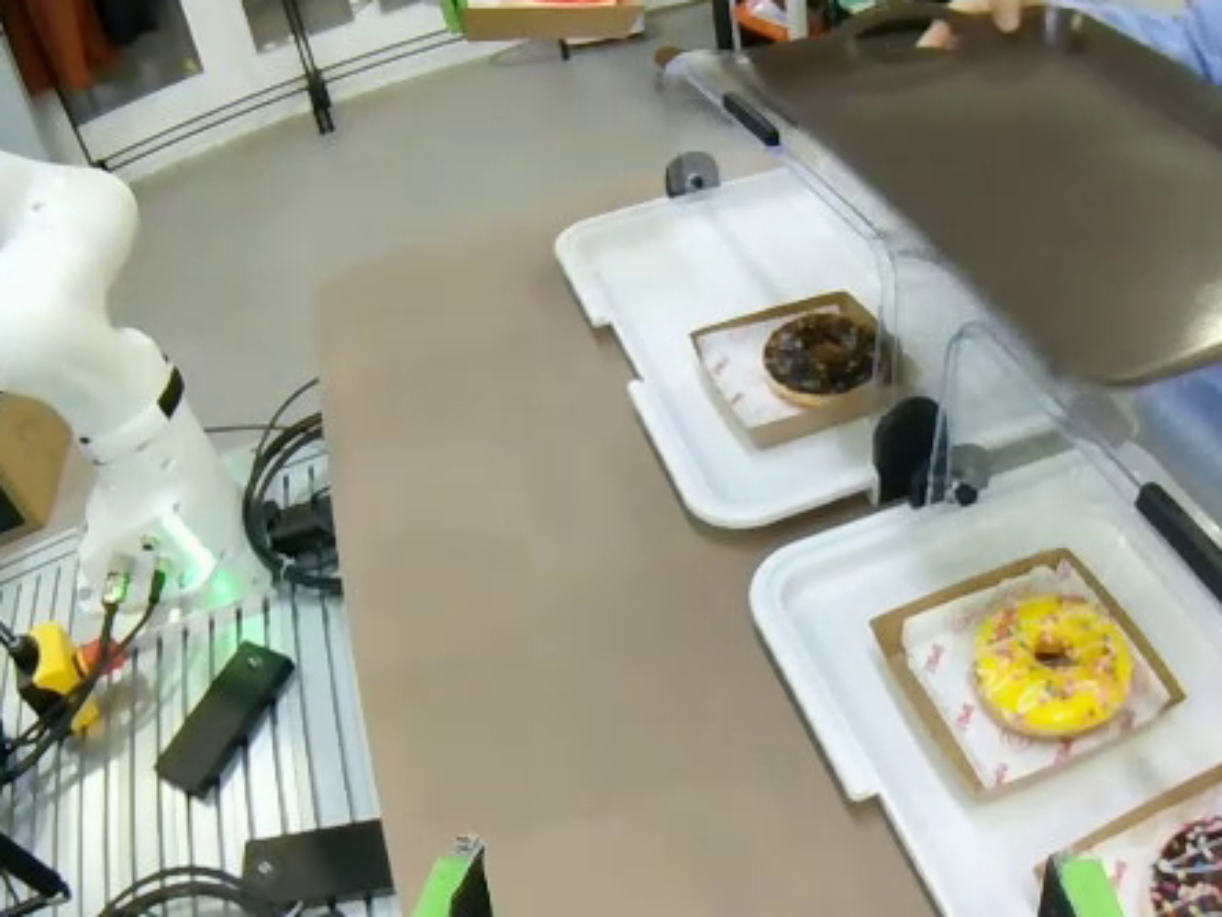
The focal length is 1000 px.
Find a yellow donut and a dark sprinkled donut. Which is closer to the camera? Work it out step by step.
Yellow donut: pixel (1049, 654), depth ≈ 55.1 cm
Dark sprinkled donut: pixel (824, 351), depth ≈ 75.2 cm
Comparison: 55.1 < 75.2
Answer: yellow donut
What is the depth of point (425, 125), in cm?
323.7
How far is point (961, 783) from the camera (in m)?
0.534
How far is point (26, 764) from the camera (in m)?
0.750
